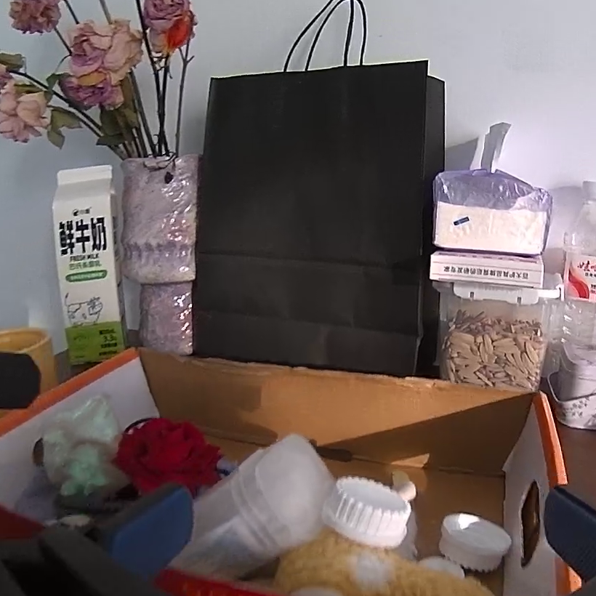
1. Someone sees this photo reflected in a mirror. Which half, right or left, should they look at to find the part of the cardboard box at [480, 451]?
left
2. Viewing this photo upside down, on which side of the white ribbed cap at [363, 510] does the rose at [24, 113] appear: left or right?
right
